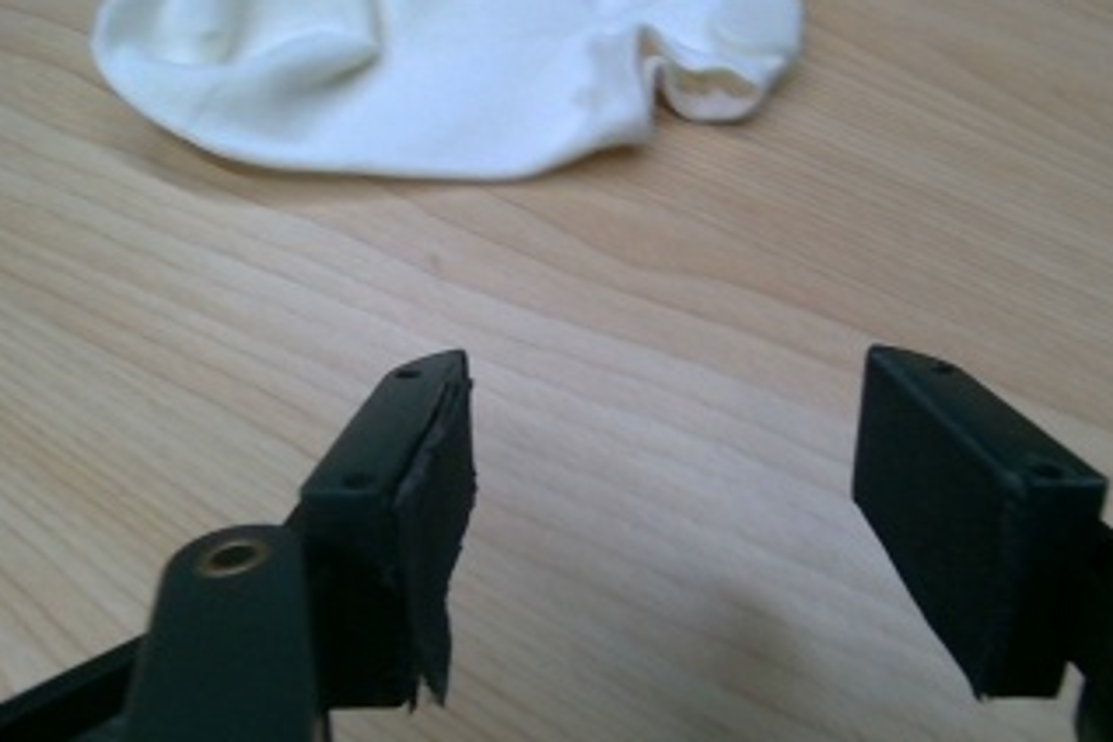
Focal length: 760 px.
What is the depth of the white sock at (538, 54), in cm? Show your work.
True size ≈ 16.0 cm
Edges: (96, 54), (792, 54)
Size in pixels = 792 − 96 = 696 px
Depth = focal length × true size ÷ size in pixels = 760 × 16.0 ÷ 696 = 17.5 cm
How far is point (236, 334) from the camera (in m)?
0.146
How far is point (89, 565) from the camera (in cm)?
12.0
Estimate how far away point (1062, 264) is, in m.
0.169
